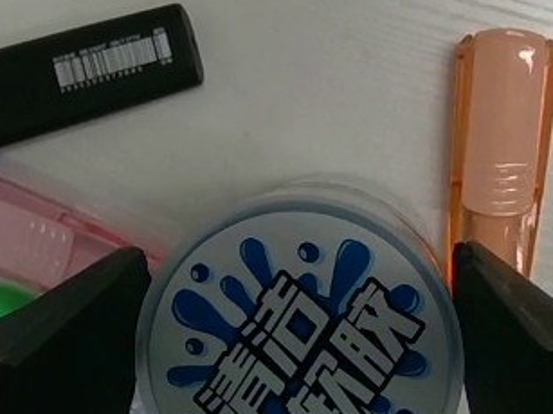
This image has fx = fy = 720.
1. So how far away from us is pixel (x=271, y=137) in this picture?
roughly 204 millimeters
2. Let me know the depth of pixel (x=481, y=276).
roughly 120 millimeters
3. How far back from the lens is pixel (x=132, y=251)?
roughly 141 millimeters
